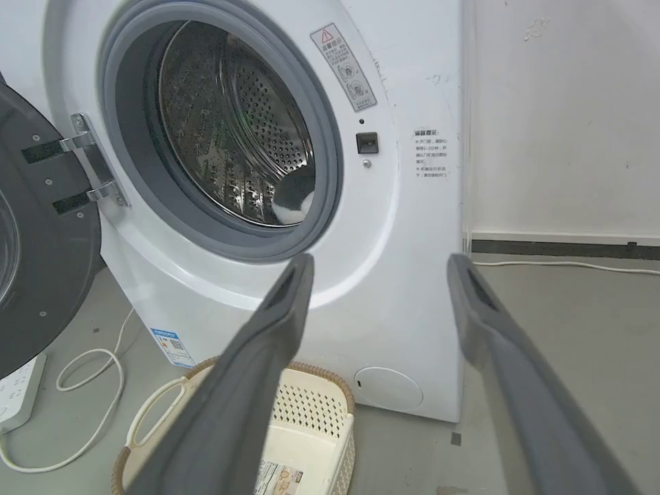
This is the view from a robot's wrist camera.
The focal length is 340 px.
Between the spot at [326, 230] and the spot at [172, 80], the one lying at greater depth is the spot at [172, 80].
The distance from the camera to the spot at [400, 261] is 38.9 cm.
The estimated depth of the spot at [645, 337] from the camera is 58.8 cm.
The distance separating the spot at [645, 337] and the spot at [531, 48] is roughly 63.8 cm.
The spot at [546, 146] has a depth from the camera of 72.4 cm.
